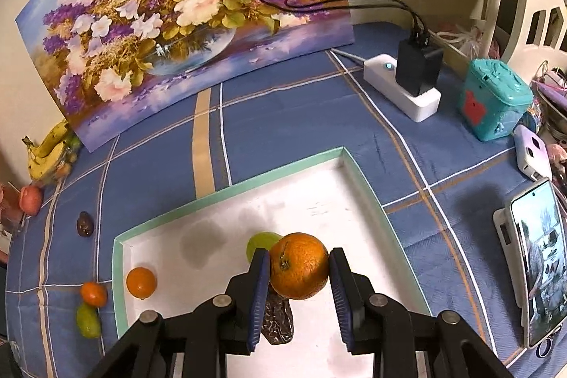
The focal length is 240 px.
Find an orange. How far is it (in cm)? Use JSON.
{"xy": [298, 257], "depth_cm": 10.2}
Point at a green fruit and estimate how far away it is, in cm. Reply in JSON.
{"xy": [265, 239], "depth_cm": 19.1}
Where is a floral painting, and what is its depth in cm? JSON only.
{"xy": [152, 14], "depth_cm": 25.0}
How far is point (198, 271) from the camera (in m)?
0.222
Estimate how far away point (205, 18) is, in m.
0.283
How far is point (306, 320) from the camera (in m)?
0.185
